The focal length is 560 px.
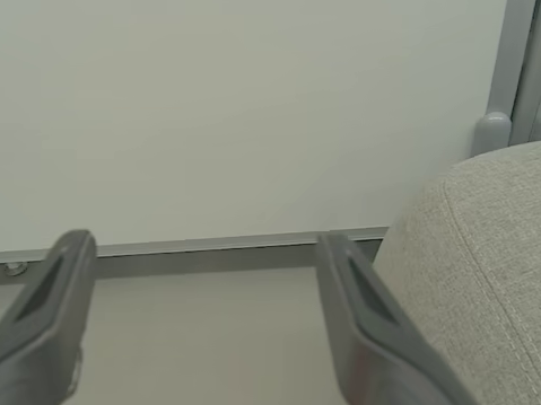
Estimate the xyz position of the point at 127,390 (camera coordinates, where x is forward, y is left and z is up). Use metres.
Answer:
(0.652, 0.172, -0.229)

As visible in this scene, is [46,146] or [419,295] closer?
[419,295]

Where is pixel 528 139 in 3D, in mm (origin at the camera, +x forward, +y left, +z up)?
(703, -301, 74)

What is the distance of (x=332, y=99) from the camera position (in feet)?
2.178

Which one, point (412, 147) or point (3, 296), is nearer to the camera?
point (412, 147)

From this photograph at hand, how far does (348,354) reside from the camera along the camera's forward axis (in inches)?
3.50

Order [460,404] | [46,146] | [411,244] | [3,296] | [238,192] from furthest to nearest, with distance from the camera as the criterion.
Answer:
[3,296] > [238,192] > [46,146] > [411,244] > [460,404]

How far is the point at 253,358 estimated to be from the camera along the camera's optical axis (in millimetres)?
690

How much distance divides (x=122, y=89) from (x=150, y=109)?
4.1 centimetres

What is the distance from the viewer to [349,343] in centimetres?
8.9

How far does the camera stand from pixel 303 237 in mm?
776

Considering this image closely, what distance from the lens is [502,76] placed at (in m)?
0.666

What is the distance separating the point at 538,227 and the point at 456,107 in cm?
36.9

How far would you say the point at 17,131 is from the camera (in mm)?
648

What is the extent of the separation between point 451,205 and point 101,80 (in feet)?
1.365

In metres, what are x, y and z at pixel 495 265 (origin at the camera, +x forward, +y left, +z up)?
(0.333, -0.125, -0.036)

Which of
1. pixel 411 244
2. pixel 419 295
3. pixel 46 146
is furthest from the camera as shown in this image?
pixel 46 146

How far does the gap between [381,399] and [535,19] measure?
2.158 feet

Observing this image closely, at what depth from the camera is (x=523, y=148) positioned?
1.399 feet

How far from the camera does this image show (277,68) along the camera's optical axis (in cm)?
63.5

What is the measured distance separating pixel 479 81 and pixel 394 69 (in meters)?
0.098

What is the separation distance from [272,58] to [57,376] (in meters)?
0.580

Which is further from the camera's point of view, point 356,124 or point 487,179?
point 356,124
